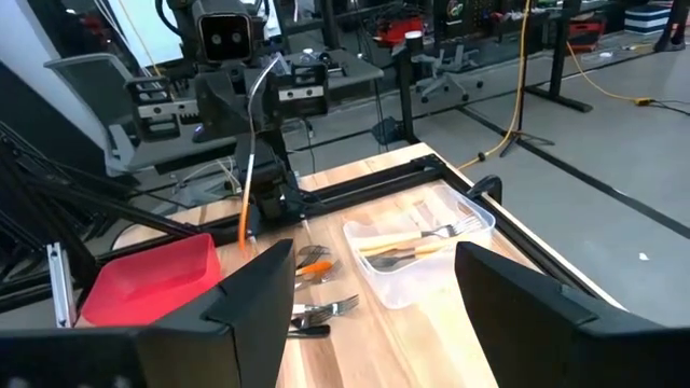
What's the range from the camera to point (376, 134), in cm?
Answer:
roughly 301.8 cm
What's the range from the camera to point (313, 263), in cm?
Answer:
roughly 59.1 cm
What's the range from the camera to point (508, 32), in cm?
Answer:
roughly 222.1 cm
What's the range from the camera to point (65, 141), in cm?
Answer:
roughly 255.3 cm
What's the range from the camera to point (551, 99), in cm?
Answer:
roughly 312.1 cm
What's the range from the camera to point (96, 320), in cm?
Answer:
roughly 50.1 cm
